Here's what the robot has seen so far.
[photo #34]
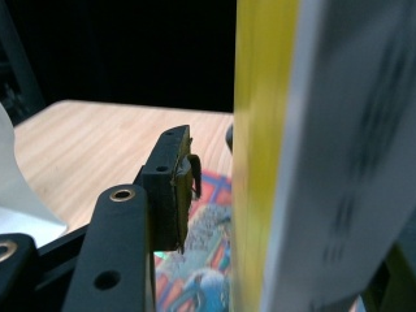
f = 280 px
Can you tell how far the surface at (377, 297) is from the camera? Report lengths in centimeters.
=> Roughly 6.4 cm.
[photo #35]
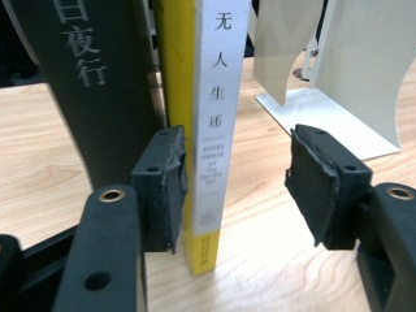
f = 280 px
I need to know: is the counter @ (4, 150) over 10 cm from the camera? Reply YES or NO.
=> YES.
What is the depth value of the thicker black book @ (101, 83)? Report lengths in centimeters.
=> Roughly 11.1 cm.
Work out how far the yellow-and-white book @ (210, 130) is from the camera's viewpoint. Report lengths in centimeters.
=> Roughly 10.1 cm.
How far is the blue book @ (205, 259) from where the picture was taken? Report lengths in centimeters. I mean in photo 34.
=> Roughly 19.9 cm.
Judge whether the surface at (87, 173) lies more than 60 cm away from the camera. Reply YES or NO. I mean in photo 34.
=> NO.
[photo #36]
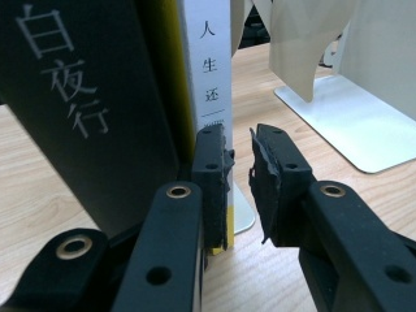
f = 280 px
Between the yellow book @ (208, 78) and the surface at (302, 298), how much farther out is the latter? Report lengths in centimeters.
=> Roughly 4.3 cm.
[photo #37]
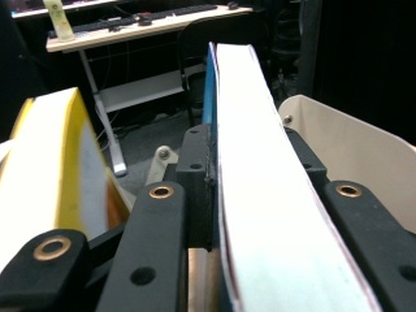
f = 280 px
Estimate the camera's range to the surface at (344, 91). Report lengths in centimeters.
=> Roughly 132.5 cm.
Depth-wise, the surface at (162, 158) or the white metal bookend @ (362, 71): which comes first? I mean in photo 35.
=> The surface at (162, 158).
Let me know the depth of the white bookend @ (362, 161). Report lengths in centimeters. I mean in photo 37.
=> Roughly 20.5 cm.
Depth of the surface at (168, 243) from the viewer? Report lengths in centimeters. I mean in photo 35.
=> Roughly 8.4 cm.
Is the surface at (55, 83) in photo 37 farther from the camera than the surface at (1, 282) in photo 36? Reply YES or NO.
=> YES.
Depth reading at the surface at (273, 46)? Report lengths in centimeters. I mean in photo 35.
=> Roughly 25.9 cm.
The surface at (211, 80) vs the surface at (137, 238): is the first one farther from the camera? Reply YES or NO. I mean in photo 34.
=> YES.
